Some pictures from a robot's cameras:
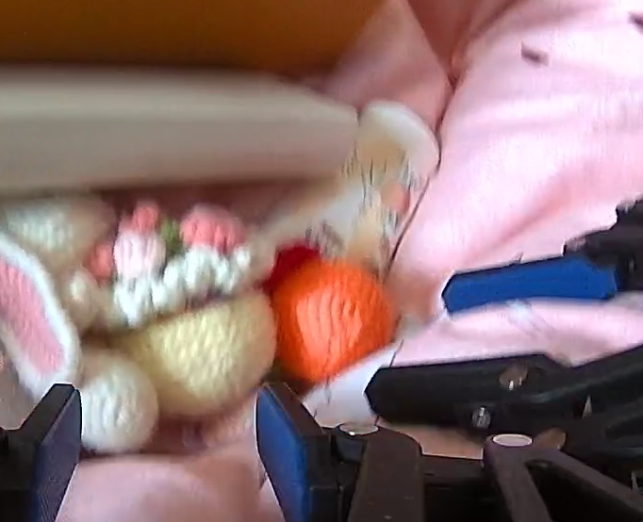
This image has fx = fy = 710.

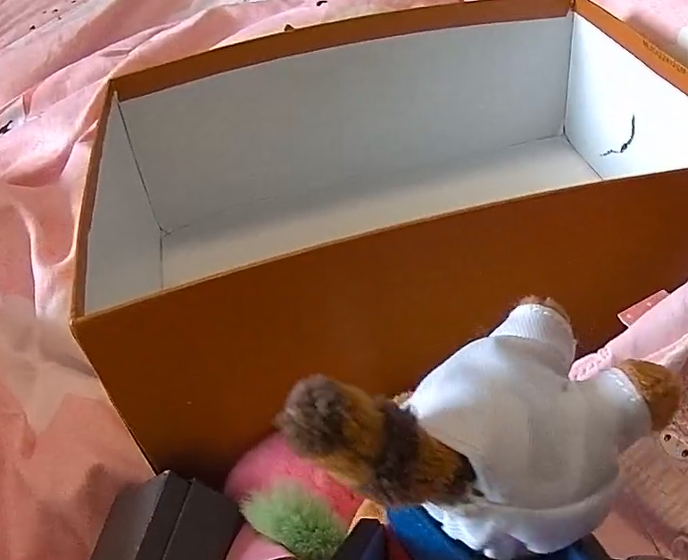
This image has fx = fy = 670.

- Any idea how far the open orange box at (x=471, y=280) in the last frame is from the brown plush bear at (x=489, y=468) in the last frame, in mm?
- 134 millimetres
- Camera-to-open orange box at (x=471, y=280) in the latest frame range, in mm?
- 238 millimetres
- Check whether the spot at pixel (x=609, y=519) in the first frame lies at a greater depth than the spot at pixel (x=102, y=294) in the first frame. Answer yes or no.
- no
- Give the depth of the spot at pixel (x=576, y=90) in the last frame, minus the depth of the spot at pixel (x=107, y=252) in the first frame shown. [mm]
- 223 millimetres
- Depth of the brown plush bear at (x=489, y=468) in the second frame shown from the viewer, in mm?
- 110 millimetres
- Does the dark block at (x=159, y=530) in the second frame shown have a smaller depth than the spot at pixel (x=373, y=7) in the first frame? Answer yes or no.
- yes
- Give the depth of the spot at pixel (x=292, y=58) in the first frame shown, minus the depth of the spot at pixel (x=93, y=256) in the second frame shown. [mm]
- 43 millimetres
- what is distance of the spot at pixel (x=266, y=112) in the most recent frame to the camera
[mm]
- 405 millimetres
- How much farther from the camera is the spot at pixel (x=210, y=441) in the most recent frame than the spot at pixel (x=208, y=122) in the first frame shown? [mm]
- 40 millimetres
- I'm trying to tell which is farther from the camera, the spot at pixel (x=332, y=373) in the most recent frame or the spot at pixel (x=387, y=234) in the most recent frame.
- the spot at pixel (x=332, y=373) in the most recent frame
